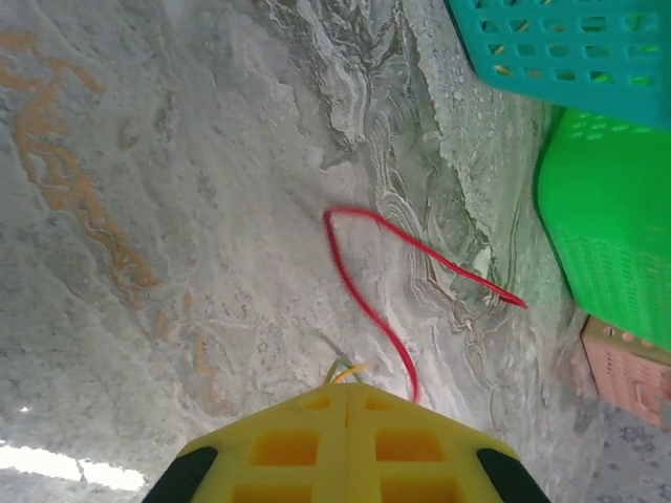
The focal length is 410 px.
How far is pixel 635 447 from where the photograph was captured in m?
0.657

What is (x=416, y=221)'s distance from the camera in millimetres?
186

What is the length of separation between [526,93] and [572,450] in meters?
0.484

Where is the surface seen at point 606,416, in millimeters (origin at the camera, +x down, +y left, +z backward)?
(240, -388, -593)

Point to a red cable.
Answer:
(362, 299)

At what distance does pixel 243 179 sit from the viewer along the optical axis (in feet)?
0.403

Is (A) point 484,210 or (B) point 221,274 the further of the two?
(A) point 484,210

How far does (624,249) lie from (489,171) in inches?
3.61

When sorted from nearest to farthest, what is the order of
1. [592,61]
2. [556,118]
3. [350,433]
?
[350,433]
[592,61]
[556,118]

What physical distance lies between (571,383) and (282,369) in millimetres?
394

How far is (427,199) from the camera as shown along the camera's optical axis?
18.8 centimetres

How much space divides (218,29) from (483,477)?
4.61 inches

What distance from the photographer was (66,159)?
0.091m

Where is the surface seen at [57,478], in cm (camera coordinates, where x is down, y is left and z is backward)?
(5.7, 7.2, -10.3)

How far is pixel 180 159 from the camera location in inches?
4.29

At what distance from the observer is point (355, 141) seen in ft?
0.495

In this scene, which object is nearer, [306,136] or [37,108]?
[37,108]

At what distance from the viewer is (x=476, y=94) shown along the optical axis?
0.655ft
